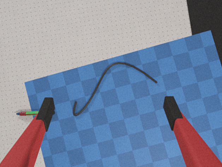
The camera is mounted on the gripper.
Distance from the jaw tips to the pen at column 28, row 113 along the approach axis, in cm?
20.8 cm
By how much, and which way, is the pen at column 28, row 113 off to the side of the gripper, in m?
0.169 m to the left
